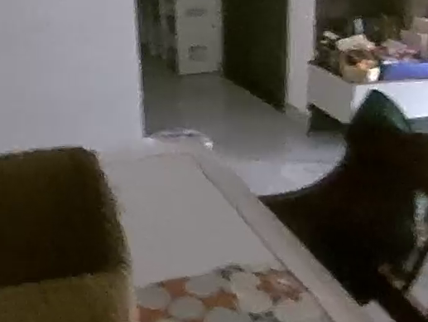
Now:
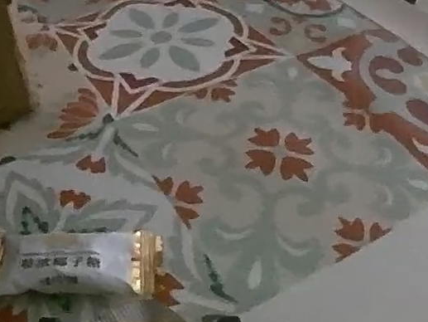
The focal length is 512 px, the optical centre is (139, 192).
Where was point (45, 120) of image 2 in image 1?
out of view
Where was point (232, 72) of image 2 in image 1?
out of view
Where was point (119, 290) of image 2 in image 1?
out of view
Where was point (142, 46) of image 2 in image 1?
out of view
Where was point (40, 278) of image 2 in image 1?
out of view
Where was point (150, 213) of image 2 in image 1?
out of view
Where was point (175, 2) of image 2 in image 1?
out of view
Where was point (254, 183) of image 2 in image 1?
out of view
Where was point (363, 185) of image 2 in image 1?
out of view
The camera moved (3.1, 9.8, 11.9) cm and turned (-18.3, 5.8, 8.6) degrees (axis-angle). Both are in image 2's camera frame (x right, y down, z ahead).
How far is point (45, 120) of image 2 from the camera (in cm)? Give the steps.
Match in image 1: out of view, so can't triangulate
Depth ~ 21.1 cm
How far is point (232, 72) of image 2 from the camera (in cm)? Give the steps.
Match in image 1: out of view, so can't triangulate
Depth ~ 22.0 cm
